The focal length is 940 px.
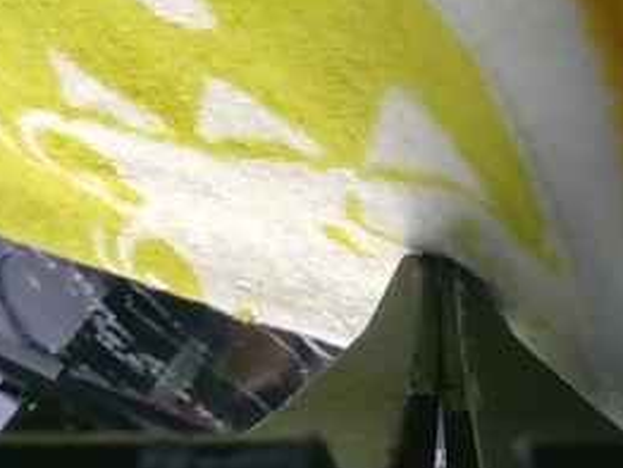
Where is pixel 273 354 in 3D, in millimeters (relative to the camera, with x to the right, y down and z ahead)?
(-10, 33, 267)

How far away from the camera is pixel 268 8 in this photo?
10.7 cm

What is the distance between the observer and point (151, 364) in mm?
391

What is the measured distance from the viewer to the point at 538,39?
82 mm

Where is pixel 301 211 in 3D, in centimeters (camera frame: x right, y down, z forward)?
(-0.1, -0.4, 15.5)

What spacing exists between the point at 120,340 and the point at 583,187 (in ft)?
1.021

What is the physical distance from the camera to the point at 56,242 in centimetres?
26.1

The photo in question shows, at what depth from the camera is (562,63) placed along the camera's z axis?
0.273 feet

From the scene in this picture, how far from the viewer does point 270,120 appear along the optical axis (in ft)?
0.435

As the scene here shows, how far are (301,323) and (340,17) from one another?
109mm

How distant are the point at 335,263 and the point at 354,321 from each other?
0.020 meters

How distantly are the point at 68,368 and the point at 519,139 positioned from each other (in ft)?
1.617

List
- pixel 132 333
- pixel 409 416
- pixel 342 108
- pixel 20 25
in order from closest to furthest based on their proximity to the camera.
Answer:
pixel 409 416 → pixel 342 108 → pixel 20 25 → pixel 132 333

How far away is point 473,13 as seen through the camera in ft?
0.271

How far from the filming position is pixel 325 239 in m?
0.158

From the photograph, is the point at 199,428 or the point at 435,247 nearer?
the point at 435,247

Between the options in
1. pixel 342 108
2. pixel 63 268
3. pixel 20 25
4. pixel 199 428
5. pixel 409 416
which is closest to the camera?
pixel 409 416

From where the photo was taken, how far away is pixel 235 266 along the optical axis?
196 mm

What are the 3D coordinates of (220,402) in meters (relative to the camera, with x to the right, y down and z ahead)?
(-0.034, 0.065, 0.379)

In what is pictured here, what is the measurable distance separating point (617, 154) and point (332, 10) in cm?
3.3

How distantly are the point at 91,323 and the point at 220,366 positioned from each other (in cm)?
9.0

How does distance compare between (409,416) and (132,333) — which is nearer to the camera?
(409,416)

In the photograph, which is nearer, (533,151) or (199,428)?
(533,151)
